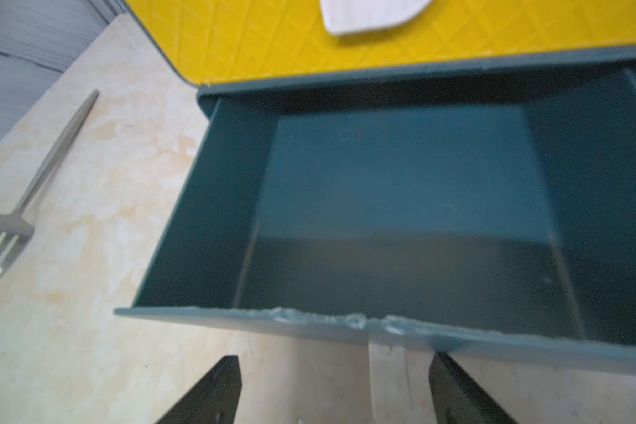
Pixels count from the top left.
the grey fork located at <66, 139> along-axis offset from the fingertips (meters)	0.199
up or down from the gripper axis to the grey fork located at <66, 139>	up
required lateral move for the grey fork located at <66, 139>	left
